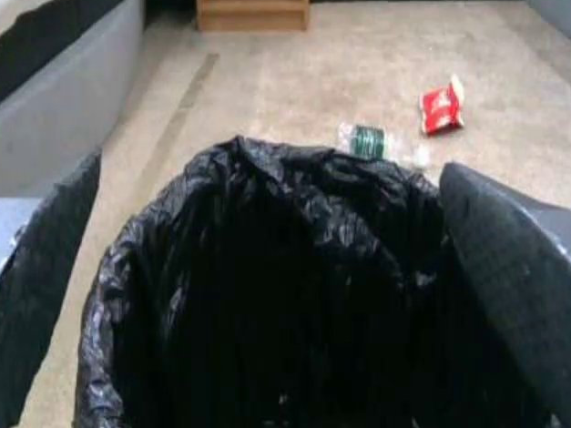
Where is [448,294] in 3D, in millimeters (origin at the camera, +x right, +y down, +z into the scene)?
(112, 41, 326)

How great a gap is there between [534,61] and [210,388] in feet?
4.170

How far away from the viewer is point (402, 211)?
33.7cm

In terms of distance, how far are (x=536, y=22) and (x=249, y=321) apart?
1563mm

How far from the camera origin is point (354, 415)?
40.4 cm

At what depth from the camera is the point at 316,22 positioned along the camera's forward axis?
5.325 feet

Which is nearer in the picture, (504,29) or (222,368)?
(222,368)

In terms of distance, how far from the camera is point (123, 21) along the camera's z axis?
107.0cm

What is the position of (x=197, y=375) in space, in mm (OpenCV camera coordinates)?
(-70, 95, 349)

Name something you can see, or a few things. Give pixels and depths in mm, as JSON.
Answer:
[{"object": "trash bin", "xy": [272, 303], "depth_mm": 374}]

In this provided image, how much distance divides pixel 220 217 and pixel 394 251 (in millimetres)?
132

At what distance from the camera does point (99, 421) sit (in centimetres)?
19.1

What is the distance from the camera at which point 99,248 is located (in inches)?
28.20

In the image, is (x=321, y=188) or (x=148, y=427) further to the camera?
(x=321, y=188)

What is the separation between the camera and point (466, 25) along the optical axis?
1.558 meters

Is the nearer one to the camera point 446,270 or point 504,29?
point 446,270

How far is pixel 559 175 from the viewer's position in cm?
88.6

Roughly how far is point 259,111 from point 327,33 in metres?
0.548
